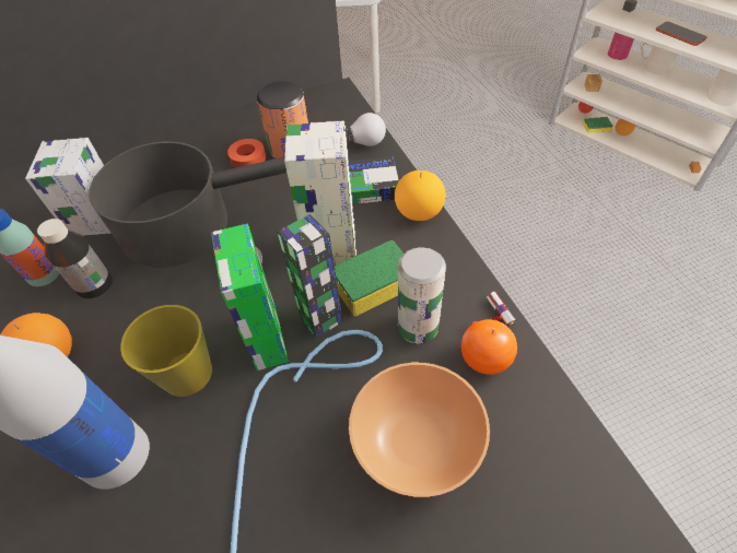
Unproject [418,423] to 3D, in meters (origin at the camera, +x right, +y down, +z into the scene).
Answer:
(0.058, 0.171, 0.593)

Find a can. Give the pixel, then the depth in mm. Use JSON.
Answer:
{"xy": [280, 113], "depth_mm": 819}

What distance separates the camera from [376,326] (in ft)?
2.24

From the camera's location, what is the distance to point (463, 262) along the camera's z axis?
2.438ft

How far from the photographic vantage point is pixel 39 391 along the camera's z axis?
1.394 ft

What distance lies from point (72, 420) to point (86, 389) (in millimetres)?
29

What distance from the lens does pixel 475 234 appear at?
5.709 feet

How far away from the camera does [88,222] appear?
2.586ft

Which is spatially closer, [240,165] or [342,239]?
[342,239]

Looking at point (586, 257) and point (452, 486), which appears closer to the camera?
point (452, 486)

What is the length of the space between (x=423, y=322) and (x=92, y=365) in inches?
16.82

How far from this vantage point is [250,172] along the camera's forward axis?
729 mm

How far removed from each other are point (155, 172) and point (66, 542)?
529mm

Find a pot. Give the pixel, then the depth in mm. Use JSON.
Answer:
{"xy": [162, 192], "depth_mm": 855}

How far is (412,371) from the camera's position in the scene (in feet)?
1.95

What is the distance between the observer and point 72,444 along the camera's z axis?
477 millimetres

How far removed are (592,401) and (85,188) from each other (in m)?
1.25

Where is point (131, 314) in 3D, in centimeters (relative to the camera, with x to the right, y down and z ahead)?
(-32.4, 5.2, 71.3)

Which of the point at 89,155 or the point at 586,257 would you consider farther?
the point at 586,257

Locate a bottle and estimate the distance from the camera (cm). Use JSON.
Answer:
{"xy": [19, 247], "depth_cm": 69.4}
